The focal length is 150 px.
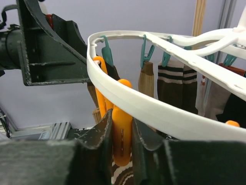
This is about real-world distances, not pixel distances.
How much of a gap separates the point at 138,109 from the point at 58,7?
0.574 m

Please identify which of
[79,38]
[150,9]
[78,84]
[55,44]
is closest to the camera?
[55,44]

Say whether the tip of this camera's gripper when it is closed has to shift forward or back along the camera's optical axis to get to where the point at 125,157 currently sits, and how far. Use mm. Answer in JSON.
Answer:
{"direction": "back", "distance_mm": 27}

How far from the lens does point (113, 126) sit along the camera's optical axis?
4.48 inches

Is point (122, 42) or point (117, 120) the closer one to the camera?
point (117, 120)

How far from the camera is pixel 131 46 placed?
0.601 metres

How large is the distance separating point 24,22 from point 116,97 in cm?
13.8

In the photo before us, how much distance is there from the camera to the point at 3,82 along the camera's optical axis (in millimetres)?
653

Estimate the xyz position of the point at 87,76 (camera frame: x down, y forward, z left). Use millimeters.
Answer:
(-21, 178, 43)

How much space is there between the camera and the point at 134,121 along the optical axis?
0.111 meters

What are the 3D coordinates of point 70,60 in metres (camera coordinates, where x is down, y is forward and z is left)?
(-0.040, 0.176, 0.064)

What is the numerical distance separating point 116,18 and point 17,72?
1.552ft

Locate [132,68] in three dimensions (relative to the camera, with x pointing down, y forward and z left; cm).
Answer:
(-11.0, 65.3, -3.6)

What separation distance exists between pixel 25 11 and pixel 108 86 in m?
0.132

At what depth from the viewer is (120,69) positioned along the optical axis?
0.652m

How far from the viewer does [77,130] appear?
2.490 ft

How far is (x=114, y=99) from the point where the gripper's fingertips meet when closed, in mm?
40

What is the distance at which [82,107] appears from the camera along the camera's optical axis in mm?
753

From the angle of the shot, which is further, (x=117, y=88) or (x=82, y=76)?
(x=82, y=76)

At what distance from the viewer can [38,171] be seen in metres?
0.030

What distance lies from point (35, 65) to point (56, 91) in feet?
1.863

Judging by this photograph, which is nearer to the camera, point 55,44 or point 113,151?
point 113,151

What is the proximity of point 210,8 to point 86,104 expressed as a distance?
648mm

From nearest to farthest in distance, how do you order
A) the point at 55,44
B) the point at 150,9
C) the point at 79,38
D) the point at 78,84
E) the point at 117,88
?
the point at 117,88
the point at 55,44
the point at 79,38
the point at 150,9
the point at 78,84

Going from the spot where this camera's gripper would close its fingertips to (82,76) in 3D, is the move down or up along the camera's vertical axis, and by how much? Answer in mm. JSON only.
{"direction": "up", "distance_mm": 40}

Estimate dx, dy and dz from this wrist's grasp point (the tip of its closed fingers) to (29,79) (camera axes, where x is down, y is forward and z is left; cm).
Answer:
(-3.5, 1.6, 10.4)

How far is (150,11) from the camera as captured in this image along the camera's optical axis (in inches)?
21.08
